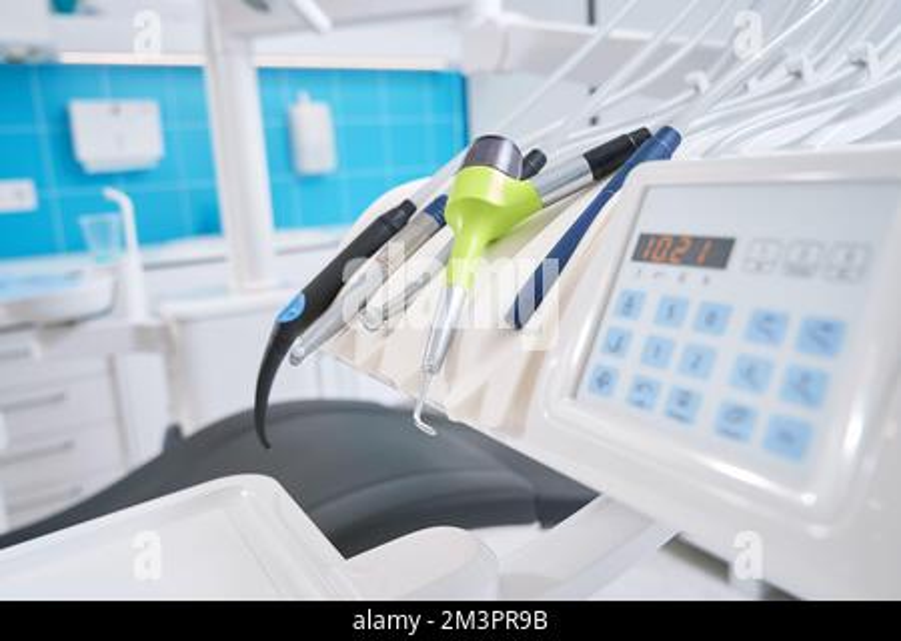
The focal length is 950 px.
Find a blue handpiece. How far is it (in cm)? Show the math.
Pixel: (583, 225)
Edge pixels: (507, 321), (669, 127)
Size in pixels = √((669 − 507)² + (321 − 127)²) = 253 px
Actual size ≈ 13.9 cm
Depth = focal length × actual size / size in pixels = 950 × 13.9 / 253 = 52.2 cm
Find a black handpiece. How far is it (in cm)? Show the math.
Pixel: (321, 301)
Edge pixels: (255, 425), (403, 201)
Size in pixels = √((403 − 255)² + (425 − 201)²) = 268 px
Actual size ≈ 17.7 cm
Depth = focal length × actual size / size in pixels = 950 × 17.7 / 268 = 62.7 cm
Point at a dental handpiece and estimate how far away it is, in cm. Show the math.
Pixel: (545, 197)
Edge pixels: (413, 417), (641, 129)
Size in pixels = √((641 − 413)² + (417 − 129)²) = 367 px
Actual size ≈ 22.6 cm
Depth = focal length × actual size / size in pixels = 950 × 22.6 / 367 = 58.5 cm
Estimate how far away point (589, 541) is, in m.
0.524
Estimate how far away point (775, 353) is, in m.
0.410
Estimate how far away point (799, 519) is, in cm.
38.4
